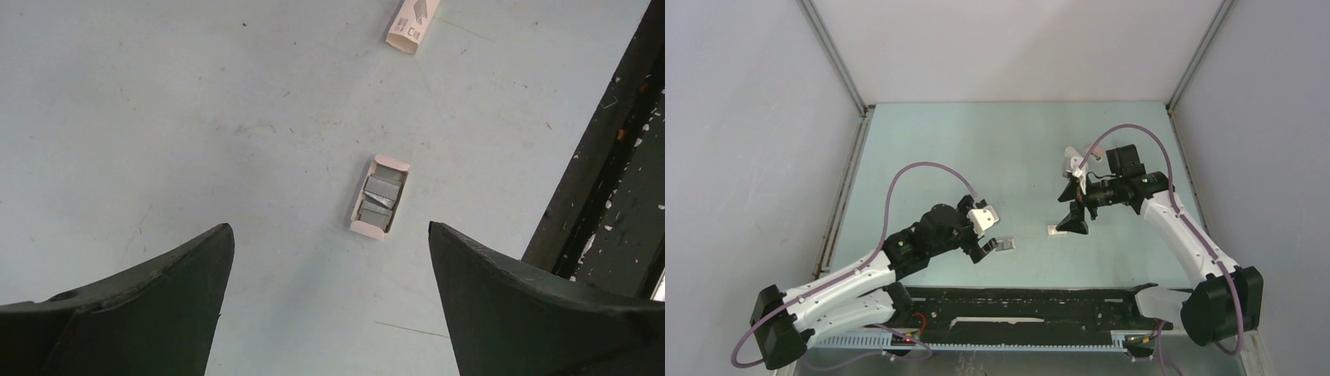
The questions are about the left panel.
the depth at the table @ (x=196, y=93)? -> The image puts the table @ (x=196, y=93) at a depth of 341mm.
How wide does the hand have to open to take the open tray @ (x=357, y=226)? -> The real width of the open tray @ (x=357, y=226) is roughly 34mm.
